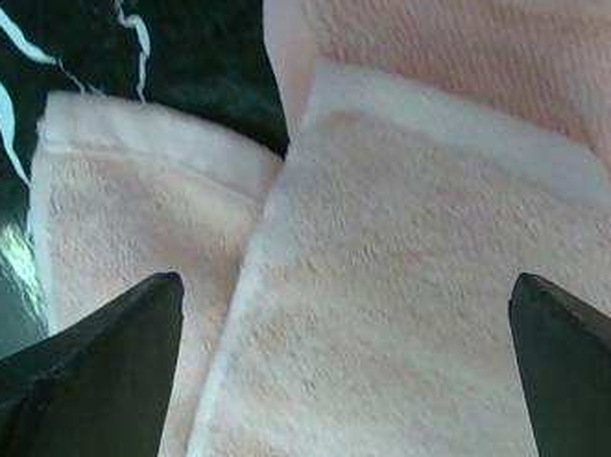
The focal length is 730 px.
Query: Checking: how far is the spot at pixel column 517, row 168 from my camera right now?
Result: Approx. 186 mm
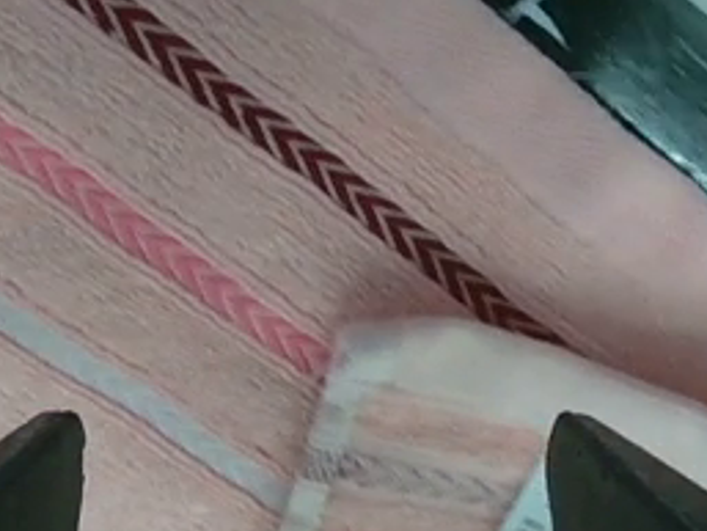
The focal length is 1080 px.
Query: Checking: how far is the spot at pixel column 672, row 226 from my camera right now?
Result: Approx. 180 mm
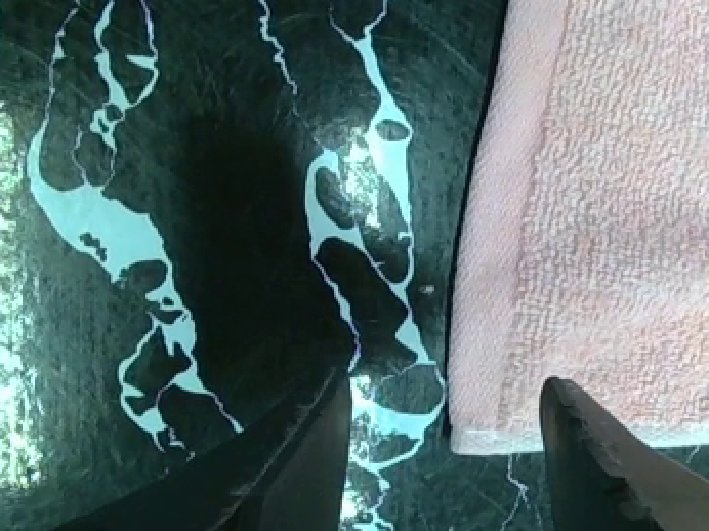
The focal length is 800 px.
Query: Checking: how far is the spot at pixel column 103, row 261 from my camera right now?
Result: Approx. 173 mm
